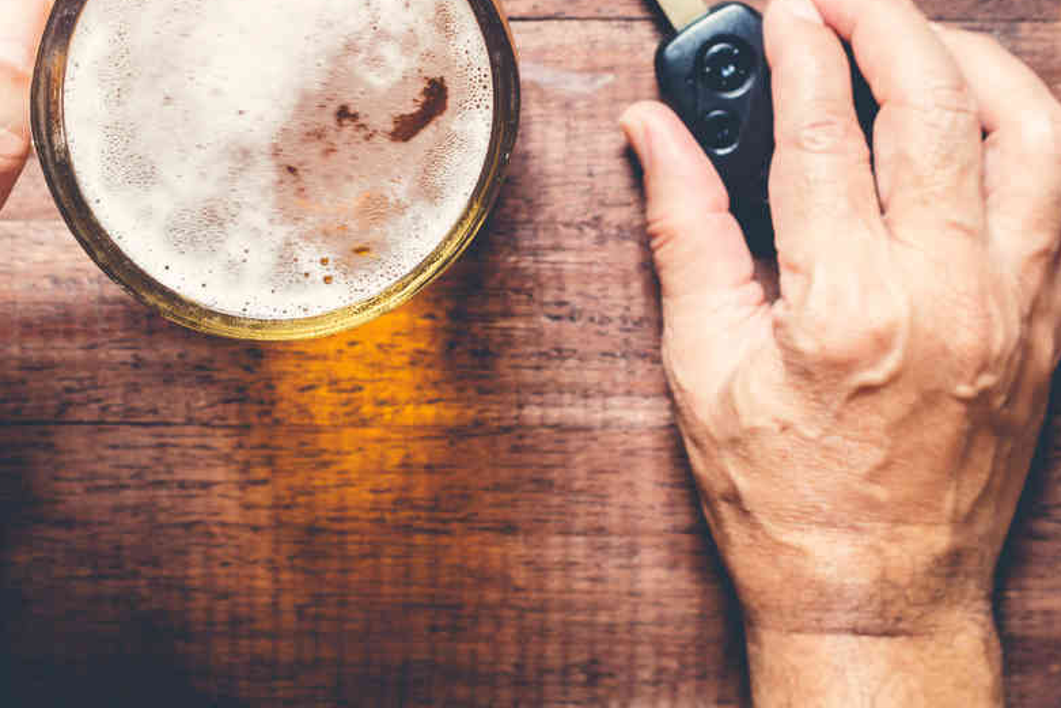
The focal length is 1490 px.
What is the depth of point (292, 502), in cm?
33.9
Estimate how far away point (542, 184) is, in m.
0.34
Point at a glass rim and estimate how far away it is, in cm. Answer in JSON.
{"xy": [56, 78], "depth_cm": 27.4}
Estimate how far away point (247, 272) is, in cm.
28.0
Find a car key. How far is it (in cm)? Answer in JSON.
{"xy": [704, 56], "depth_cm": 32.4}
